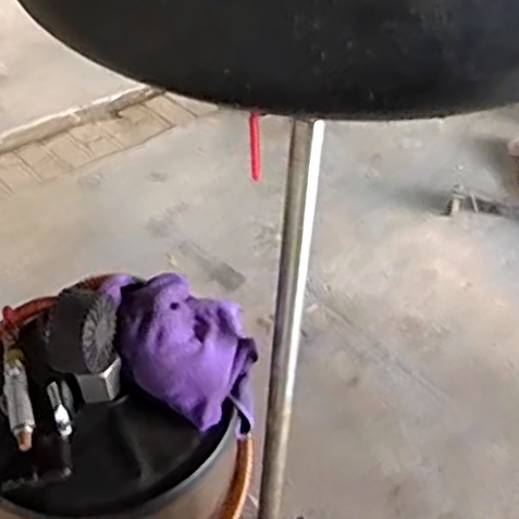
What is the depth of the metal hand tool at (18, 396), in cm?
64.2
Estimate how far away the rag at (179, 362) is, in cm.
68.6
